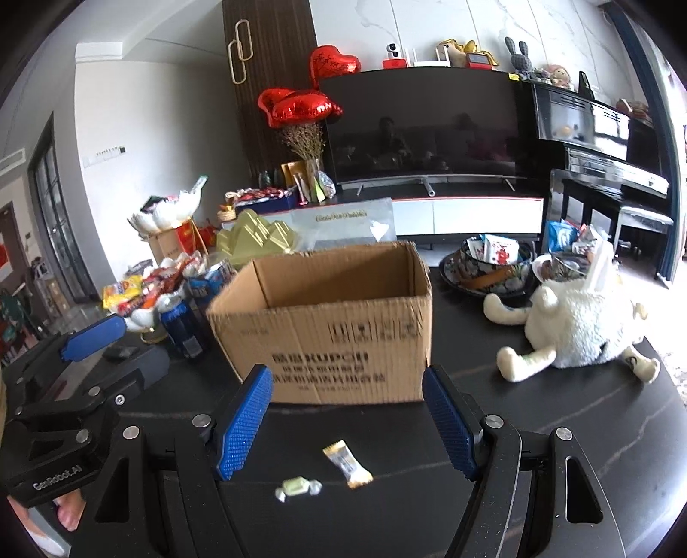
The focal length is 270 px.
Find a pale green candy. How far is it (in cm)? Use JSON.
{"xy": [296, 487], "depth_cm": 22.0}
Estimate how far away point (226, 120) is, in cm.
276.5
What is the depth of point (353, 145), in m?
1.426
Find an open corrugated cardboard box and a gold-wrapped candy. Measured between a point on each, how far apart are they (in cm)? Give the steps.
Open corrugated cardboard box: at (330, 331), depth: about 24.5 cm
Gold-wrapped candy: at (347, 464), depth: about 23.7 cm
Difference across the image: about 14.5 cm
Depth difference = 24.5 - 23.7 = 0.8 cm
Total distance = sqrt(difference across the image^2 + depth difference^2) = sqrt(14.5^2 + 0.8^2) = 14.5 cm
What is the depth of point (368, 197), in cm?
139.0
